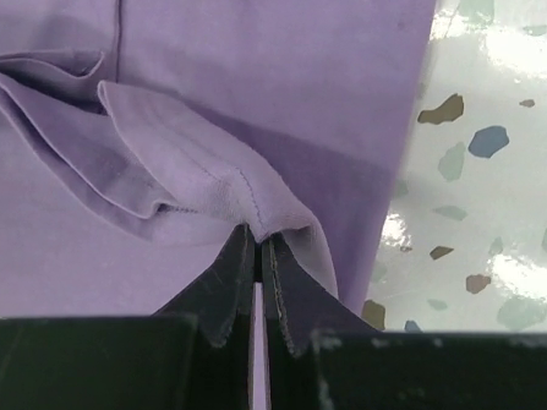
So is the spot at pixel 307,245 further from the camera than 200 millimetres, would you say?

No

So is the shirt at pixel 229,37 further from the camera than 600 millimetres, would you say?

No

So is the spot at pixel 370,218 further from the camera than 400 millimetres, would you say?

No

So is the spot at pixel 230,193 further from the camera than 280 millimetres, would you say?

No

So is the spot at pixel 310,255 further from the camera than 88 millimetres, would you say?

Yes

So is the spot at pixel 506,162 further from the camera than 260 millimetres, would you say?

No

